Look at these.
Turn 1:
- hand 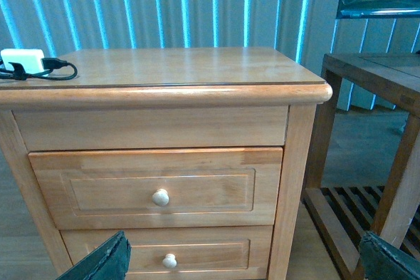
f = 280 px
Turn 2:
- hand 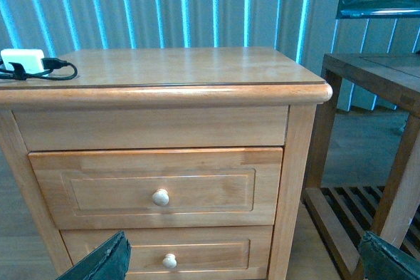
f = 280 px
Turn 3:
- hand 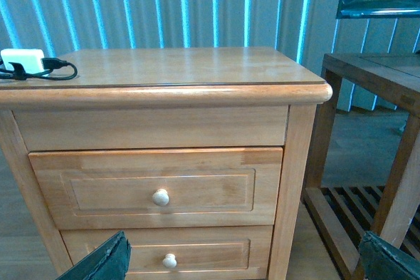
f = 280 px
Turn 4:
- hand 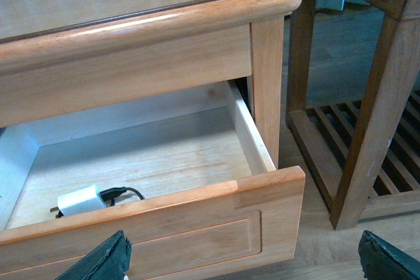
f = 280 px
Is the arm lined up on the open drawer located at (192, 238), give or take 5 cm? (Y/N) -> N.
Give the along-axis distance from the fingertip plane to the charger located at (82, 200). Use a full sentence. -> For the fingertips to be even with the charger located at (82, 200), the arm must advance 21.0 cm.
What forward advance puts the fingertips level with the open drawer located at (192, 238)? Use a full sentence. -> The along-axis distance from the fingertips to the open drawer located at (192, 238) works out to 12.1 cm.
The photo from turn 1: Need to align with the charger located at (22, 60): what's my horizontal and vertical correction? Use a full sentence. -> For the TCP to aim directly at the charger located at (22, 60), the required in-plane correction is 26.9 cm to the left and 1.4 cm up.
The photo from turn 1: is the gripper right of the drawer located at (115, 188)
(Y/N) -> Y.
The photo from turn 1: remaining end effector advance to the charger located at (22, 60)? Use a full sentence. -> The forward distance from the fingertips along the tool axis to the charger located at (22, 60) is 32.8 cm.
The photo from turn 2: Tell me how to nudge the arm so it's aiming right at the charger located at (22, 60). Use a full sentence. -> To line the gripper up with the charger located at (22, 60), it should move 26.8 cm to the left and 1.4 cm up.
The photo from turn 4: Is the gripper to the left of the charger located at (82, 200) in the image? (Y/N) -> N.
